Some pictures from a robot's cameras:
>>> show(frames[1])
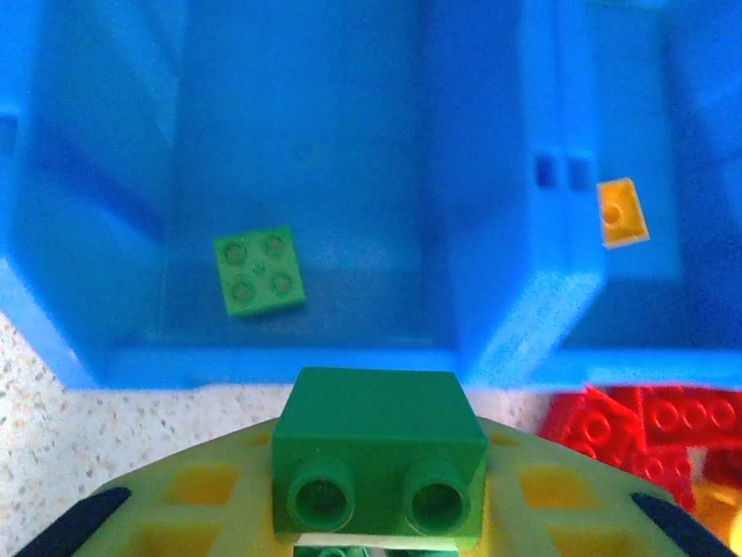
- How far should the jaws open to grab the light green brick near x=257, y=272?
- roughly 34mm
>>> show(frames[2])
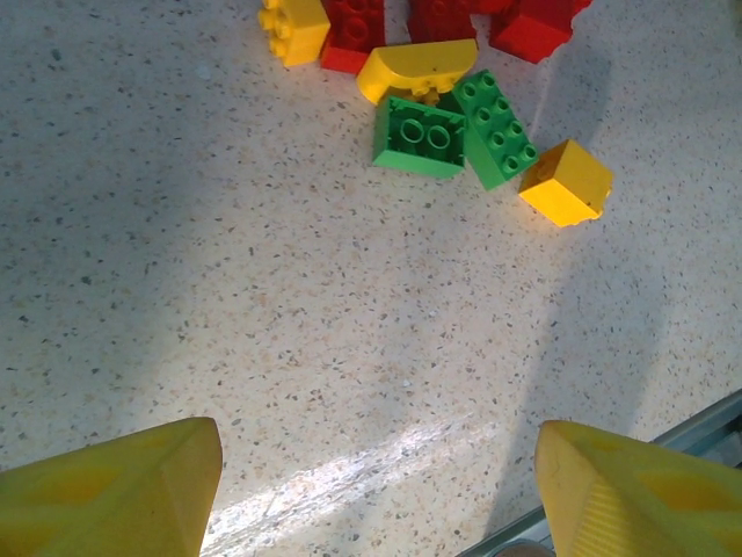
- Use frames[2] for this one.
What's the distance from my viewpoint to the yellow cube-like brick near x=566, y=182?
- It's roughly 260mm from the lens.
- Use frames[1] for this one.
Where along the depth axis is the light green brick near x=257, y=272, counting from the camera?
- Estimated at 196mm.
